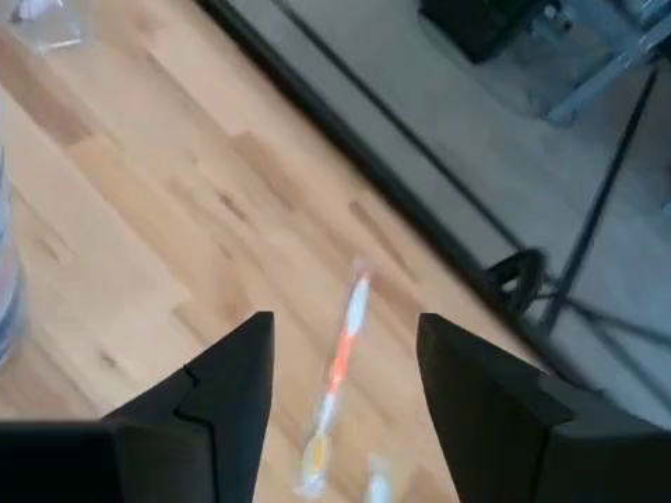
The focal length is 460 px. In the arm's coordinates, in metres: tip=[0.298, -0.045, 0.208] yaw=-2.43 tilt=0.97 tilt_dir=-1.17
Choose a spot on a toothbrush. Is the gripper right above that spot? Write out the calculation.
Toothbrush: at (313, 463)
Spot straight below the gripper: (175, 449)
Gap right in the picture ≈ 0.096 m
Gap up in the picture ≈ -0.004 m
Picture right, in the arm's axes = (cos(yaw), sin(yaw)) = (cos(-2.43), sin(-2.43)) = (-0.757, -0.653)
Picture up, in the arm's axes = (-sin(yaw), cos(yaw)) = (0.653, -0.757)
Move = gap right × picture right + gap up × picture up = 0.096 × (-0.757, -0.653) + (-0.004) × (0.653, -0.757) = (-0.075, -0.060) m
Target = tip + move = (0.298, -0.045) + (-0.075, -0.060) = (0.223, -0.105) m
Distance to move = √((-0.075)² + (-0.060)²) = 0.096 m
Lined up (within 0.02 m)? 0.096 ≥ 0.02, so no
